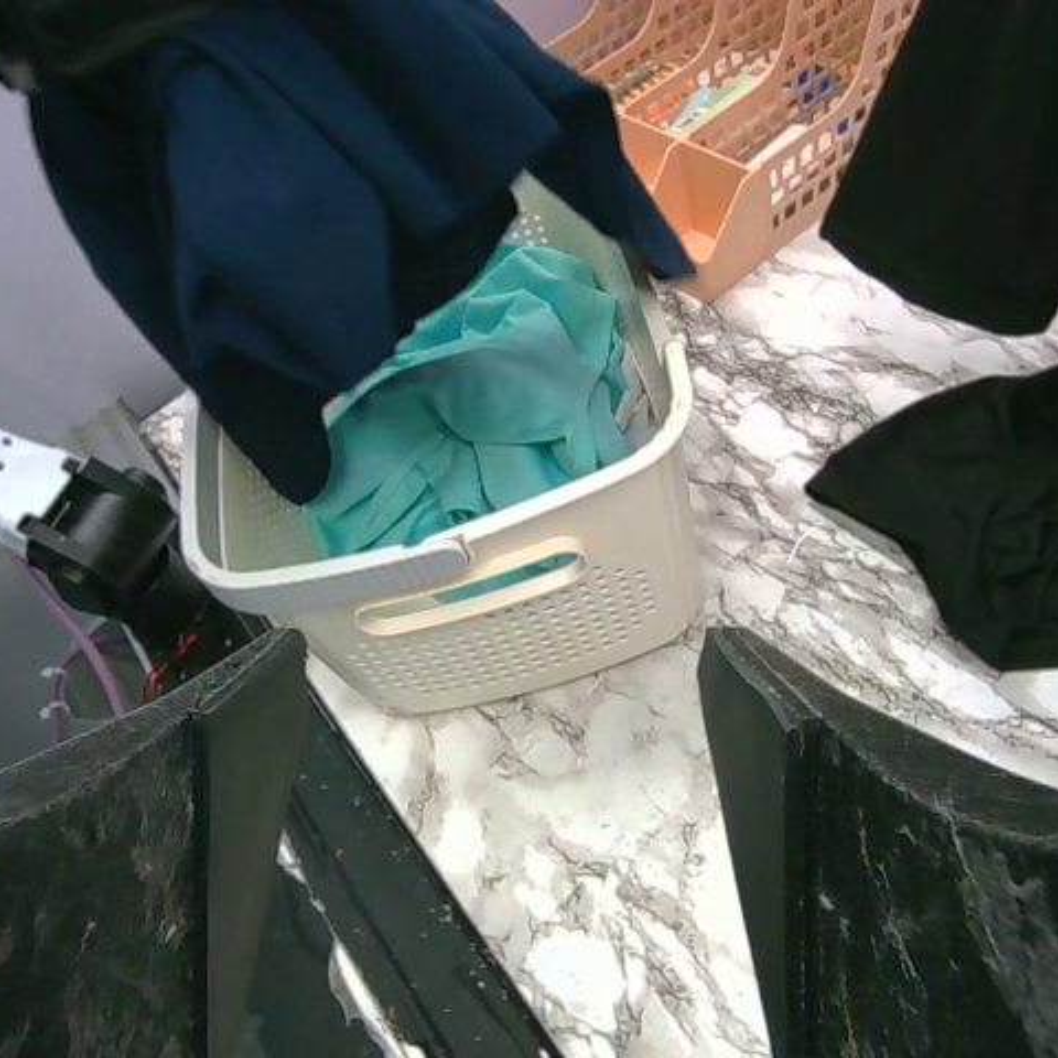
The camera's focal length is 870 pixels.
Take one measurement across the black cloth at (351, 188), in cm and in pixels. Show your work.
Actual size ~ 22.5 cm
Endpoints: (133, 319), (561, 64)
Apparent size = sqrt((561 - 133)**2 + (319 - 64)**2) = 498 px
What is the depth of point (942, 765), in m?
0.08
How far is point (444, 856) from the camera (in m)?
0.51
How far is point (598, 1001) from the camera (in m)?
0.44
